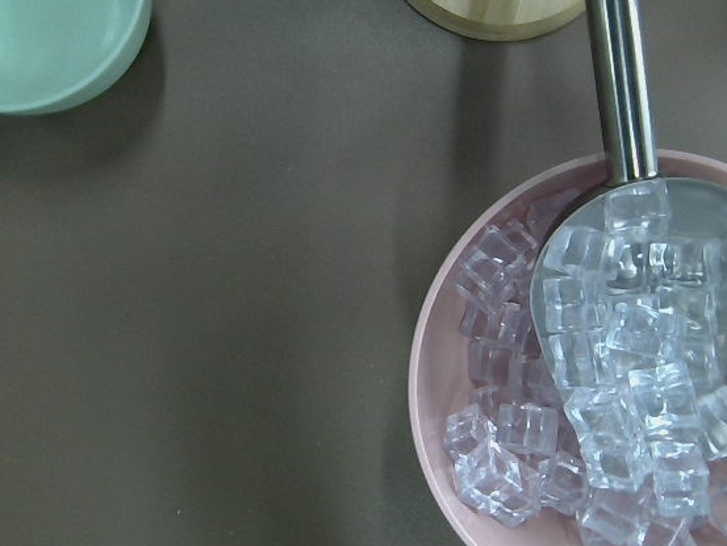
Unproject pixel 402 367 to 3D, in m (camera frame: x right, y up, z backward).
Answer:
(0.023, -0.054, -0.348)

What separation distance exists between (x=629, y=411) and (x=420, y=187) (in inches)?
6.41

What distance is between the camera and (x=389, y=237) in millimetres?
349

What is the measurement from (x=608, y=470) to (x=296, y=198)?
0.696 feet

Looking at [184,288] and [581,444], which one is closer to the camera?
[581,444]

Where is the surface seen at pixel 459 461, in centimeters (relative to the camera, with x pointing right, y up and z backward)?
(4.6, -9.0, -29.0)

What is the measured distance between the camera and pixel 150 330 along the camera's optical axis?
34.7 centimetres

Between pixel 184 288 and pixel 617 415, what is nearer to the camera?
pixel 617 415

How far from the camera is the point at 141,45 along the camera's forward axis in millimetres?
321

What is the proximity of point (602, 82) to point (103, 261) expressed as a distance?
0.274m

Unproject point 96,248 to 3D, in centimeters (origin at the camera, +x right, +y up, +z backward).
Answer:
(-15.1, 1.4, -34.7)

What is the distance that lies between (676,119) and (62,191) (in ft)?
1.166

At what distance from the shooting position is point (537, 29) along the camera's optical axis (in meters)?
0.346

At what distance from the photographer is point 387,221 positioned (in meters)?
0.349

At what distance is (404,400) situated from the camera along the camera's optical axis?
0.348 metres

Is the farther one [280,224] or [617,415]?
[280,224]

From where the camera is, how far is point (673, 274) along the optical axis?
26.1cm

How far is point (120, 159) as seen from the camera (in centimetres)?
34.8

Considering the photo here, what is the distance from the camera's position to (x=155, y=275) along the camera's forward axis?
347 mm

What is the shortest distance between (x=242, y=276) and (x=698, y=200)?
0.762ft
